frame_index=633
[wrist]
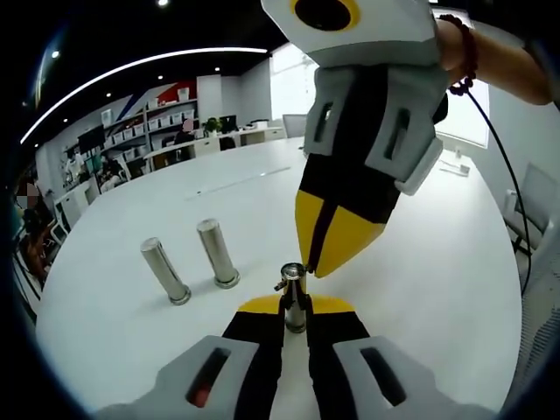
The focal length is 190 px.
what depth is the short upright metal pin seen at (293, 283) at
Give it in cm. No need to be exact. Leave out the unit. 9
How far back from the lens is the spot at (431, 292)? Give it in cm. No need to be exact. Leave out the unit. 13
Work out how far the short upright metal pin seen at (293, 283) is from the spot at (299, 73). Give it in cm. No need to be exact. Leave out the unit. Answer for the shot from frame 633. 416
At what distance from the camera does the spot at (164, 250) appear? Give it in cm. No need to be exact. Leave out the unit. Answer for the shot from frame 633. 21
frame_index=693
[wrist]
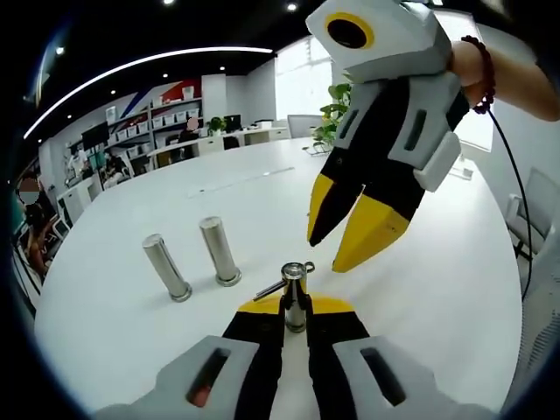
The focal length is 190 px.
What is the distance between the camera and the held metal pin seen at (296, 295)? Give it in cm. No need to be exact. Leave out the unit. 10
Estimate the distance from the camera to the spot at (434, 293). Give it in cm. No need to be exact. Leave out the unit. 13
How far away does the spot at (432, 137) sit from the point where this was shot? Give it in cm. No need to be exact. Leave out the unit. 6
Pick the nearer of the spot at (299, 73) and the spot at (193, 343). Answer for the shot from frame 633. spot at (193, 343)
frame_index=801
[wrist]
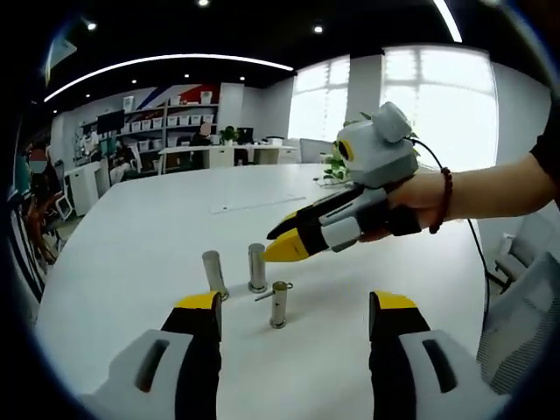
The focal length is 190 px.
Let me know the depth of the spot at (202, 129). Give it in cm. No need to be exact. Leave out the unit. 351
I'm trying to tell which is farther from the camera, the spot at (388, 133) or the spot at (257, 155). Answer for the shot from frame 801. spot at (257, 155)
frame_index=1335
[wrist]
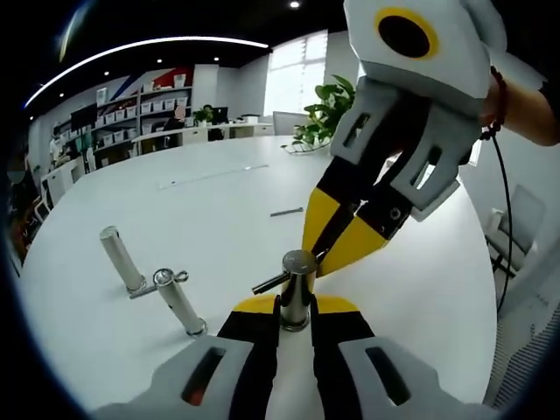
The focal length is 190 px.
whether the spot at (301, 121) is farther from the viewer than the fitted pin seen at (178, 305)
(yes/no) Yes.
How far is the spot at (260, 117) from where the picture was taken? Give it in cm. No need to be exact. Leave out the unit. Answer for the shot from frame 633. 464
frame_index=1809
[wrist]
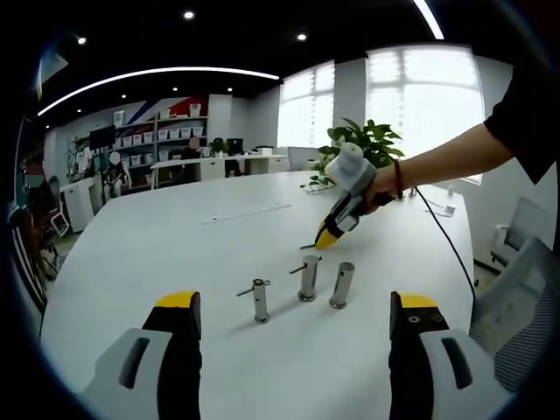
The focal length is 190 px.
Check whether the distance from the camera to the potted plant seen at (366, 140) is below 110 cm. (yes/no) Yes.
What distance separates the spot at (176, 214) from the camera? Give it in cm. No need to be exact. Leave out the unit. 49
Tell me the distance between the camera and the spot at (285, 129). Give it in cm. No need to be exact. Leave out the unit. 429
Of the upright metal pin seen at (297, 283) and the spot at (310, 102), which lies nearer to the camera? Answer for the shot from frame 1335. upright metal pin seen at (297, 283)
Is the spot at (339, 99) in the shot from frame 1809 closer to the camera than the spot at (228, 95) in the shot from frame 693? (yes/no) Yes.
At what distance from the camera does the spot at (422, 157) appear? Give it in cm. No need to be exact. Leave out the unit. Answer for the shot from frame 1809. 24
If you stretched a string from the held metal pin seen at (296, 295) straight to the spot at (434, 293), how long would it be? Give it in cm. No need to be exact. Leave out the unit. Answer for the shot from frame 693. 14
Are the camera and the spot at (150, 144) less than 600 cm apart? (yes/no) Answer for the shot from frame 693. Yes.
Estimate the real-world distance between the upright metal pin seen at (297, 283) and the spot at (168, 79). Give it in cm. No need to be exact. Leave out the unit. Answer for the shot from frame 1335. 600
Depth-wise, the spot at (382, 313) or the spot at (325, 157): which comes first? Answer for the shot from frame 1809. spot at (382, 313)
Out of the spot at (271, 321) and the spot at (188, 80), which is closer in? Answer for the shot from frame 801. spot at (271, 321)
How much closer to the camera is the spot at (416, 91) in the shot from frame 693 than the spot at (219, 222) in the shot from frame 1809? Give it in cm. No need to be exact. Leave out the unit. 39
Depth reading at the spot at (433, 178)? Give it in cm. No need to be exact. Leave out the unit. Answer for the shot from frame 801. 14
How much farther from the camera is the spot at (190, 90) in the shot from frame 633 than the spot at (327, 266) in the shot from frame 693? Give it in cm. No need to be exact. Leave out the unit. 377
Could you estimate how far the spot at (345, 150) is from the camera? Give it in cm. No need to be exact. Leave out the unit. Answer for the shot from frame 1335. 10
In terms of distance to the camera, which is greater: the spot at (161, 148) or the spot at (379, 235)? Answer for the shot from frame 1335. spot at (161, 148)
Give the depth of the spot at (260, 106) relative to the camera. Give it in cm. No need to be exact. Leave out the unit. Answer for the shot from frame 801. 535
